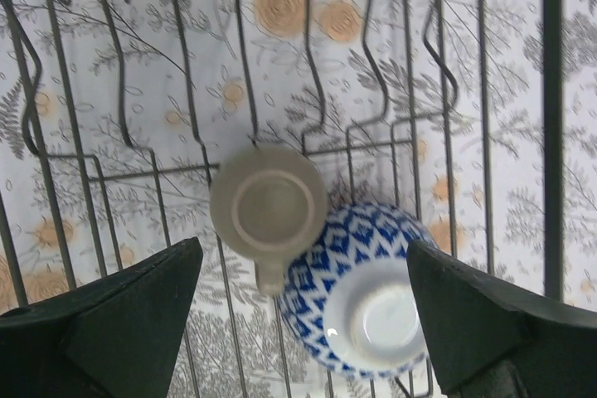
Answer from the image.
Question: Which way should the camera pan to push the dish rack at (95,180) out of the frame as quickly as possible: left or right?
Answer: right

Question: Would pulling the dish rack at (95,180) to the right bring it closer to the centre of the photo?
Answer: yes

